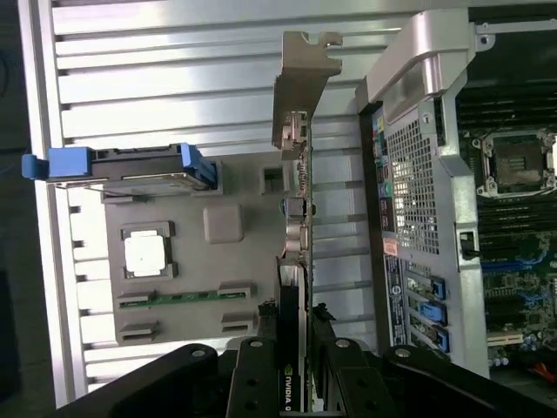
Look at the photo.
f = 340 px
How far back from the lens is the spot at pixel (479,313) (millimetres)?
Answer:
240
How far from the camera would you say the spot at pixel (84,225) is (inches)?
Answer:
15.8
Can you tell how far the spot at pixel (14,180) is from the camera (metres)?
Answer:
1.250
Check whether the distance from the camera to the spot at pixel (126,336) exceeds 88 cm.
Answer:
No
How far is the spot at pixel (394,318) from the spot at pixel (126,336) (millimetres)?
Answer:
303
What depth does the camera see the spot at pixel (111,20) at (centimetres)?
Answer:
40.3
